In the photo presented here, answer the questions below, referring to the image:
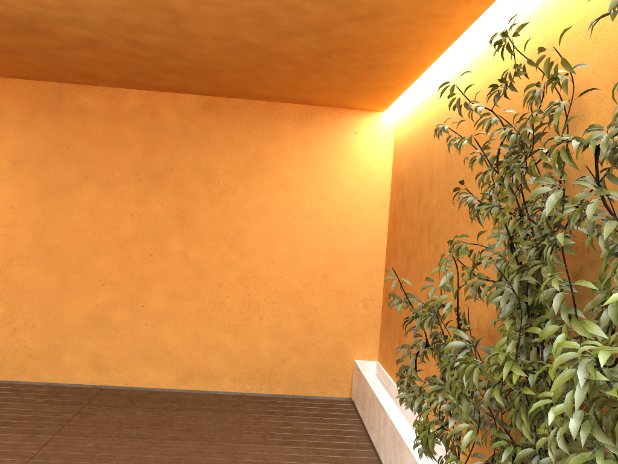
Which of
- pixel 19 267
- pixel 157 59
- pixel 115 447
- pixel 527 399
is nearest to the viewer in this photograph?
pixel 527 399

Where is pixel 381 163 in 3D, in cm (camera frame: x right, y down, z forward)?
(76, -71, 558)

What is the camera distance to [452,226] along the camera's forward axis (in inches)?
142

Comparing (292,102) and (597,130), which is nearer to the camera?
(597,130)

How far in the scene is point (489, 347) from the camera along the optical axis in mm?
2273

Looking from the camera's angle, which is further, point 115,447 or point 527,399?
point 115,447

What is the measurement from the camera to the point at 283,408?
16.7 ft

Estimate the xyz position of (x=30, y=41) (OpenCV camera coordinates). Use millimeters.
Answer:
(-2124, -1452, 4081)

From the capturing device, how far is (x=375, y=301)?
560 centimetres

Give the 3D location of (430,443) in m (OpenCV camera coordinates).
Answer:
(0.47, 0.82, 2.08)

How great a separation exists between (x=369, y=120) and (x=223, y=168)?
1591 millimetres

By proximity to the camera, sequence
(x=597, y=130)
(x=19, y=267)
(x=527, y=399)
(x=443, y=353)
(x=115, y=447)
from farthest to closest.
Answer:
(x=19, y=267)
(x=115, y=447)
(x=443, y=353)
(x=527, y=399)
(x=597, y=130)

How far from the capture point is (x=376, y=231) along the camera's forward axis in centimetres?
559

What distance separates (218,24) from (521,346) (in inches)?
107

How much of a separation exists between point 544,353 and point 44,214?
4.98 metres

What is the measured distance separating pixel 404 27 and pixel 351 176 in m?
2.39

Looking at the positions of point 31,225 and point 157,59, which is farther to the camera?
point 31,225

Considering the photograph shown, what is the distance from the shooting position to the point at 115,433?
166 inches

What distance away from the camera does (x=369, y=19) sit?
3.19 meters

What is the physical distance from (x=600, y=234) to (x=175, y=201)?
4.46m

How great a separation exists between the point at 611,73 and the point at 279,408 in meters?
4.07

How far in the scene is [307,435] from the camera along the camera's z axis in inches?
176

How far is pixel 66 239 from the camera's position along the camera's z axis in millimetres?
5364
